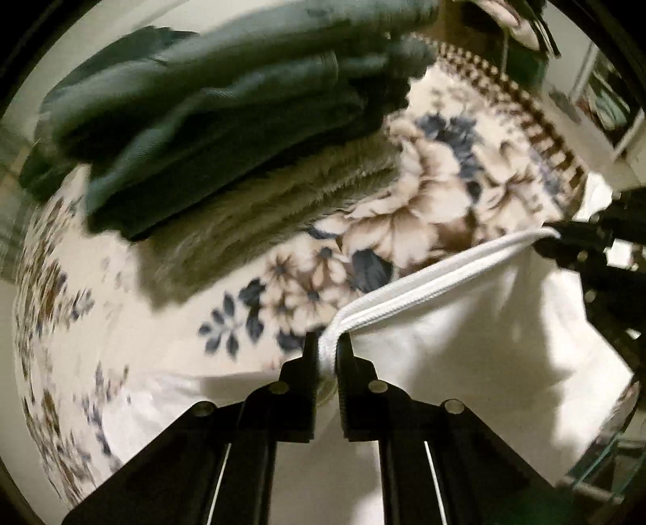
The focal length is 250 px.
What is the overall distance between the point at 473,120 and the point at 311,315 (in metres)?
0.423

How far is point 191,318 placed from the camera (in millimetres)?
286

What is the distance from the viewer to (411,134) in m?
0.317

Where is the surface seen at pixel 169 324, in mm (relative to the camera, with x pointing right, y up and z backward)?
(-216, -71, -287)

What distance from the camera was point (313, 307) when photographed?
0.269m

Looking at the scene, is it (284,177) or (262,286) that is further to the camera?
(262,286)

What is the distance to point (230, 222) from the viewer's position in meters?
0.220

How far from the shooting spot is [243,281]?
290 millimetres

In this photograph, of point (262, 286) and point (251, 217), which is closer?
point (251, 217)

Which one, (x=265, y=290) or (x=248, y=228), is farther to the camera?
(x=265, y=290)

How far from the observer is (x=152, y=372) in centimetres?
26.4

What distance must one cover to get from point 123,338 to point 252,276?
261mm

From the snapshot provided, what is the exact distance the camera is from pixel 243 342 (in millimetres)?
268

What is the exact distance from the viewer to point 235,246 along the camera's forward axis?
0.255 meters

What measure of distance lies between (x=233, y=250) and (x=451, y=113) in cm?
41.7

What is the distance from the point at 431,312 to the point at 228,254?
21.3 cm

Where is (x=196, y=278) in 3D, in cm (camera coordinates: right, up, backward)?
(-15.6, -0.6, -26.8)

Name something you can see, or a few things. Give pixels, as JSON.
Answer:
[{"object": "floral blanket", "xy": [424, 210]}]
